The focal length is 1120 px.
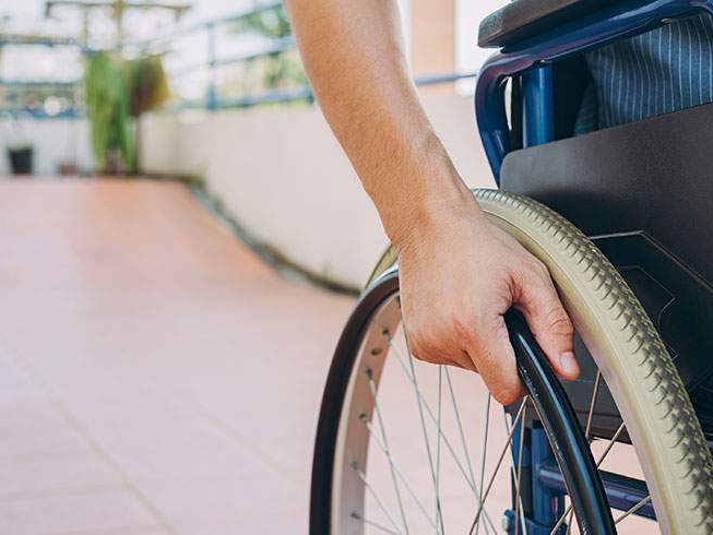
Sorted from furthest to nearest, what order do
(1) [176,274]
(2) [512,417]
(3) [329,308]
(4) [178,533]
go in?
(1) [176,274] → (3) [329,308] → (4) [178,533] → (2) [512,417]

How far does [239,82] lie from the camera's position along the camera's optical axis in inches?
291

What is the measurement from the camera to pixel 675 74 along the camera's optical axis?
2.86ft

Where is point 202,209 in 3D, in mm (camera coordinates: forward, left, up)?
(7160, 982, 372)

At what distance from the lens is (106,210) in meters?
7.02

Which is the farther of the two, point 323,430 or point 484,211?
point 323,430

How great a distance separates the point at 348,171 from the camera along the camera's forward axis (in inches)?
213

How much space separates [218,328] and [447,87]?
7.06ft

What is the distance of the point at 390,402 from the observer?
9.79 feet

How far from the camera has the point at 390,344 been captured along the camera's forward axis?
46.3 inches

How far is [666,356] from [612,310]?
4 cm

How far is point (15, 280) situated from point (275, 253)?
1.44 meters

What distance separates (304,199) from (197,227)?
3.50 ft

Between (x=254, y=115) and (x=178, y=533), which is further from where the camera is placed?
(x=254, y=115)

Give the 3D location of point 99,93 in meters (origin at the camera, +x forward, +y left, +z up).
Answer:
(8.27, 1.89, 1.28)

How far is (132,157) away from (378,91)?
8157 millimetres

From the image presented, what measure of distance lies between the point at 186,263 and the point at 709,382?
537 centimetres

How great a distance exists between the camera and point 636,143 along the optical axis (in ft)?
2.65

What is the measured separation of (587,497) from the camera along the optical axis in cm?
67

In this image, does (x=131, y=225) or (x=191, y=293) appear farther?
(x=131, y=225)

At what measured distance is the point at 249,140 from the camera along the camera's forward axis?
21.9 ft

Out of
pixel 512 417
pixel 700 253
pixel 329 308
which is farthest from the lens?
pixel 329 308

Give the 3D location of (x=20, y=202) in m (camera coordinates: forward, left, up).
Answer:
(7.12, 2.13, 0.41)
